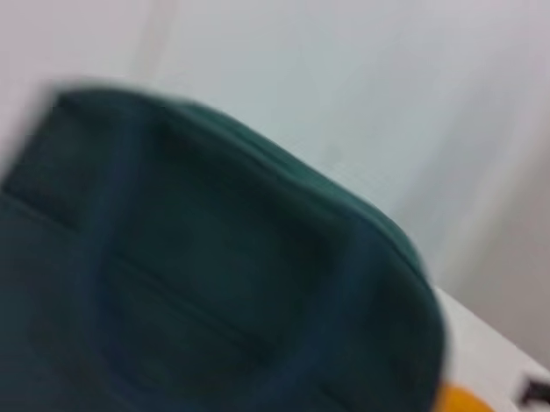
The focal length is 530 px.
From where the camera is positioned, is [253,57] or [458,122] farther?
[458,122]

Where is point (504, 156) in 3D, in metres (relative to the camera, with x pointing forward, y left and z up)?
(1.325, -0.562, 0.122)

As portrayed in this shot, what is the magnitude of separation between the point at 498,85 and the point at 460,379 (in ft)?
2.12

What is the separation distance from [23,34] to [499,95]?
3.107ft

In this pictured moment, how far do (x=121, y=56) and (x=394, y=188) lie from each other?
25.92 inches

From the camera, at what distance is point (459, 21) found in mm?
846

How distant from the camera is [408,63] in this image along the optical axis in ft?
2.67

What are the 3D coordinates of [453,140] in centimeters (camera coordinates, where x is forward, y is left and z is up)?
(107.6, -35.5, 13.1)

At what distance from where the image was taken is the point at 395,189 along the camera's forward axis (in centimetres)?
103.0

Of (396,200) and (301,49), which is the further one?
(396,200)

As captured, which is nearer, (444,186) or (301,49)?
(301,49)

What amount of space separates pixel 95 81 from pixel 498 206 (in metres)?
1.30

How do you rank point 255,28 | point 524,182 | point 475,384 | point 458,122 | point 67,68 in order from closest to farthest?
point 67,68
point 255,28
point 475,384
point 458,122
point 524,182

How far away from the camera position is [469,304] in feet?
5.33

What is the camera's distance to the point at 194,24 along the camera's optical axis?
52.3cm

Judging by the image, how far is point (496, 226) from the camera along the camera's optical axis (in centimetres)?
159.1

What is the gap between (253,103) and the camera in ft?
2.10

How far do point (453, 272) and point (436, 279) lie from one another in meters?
0.09

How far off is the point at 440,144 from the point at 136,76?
2.303ft

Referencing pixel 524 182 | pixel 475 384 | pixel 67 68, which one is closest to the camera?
pixel 67 68

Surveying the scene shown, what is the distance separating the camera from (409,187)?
1.06 metres

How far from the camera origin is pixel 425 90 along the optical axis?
89.3 cm

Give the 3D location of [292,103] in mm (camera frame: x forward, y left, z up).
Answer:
(687, -22, 133)
